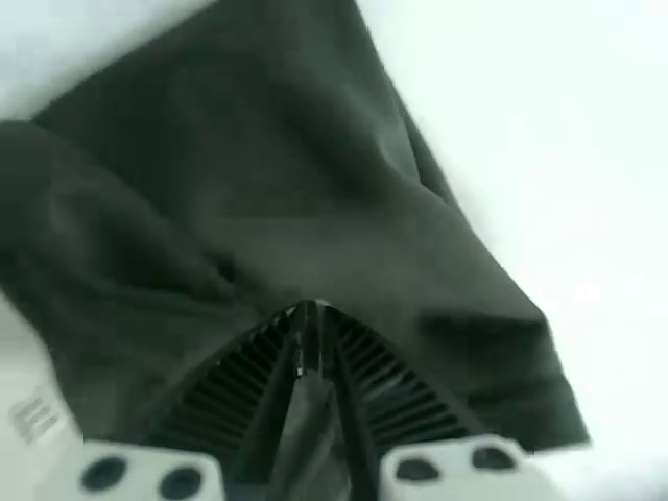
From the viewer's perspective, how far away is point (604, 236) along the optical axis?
0.19 metres

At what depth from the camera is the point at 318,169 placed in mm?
166

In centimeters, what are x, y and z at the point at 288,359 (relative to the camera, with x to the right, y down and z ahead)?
(-1.3, 2.5, 10.9)

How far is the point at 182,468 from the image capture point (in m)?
0.07

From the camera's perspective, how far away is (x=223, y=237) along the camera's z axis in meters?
0.17

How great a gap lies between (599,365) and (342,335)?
13.6cm

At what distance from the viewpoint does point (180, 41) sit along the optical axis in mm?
159

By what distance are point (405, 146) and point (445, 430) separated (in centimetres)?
10.9

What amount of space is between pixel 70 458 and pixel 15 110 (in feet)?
0.45

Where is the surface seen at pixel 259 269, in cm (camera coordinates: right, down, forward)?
(-3.0, 0.7, 16.7)

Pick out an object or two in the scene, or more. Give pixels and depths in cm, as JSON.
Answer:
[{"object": "dark shirt", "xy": [261, 177], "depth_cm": 16.6}]

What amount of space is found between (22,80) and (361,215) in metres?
0.12

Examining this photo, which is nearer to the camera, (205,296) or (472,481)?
(472,481)

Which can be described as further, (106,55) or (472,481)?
(106,55)

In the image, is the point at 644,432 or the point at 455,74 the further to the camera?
the point at 644,432

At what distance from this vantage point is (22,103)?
0.16m

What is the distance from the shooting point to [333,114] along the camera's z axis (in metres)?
0.16

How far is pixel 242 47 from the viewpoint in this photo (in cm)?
15.8
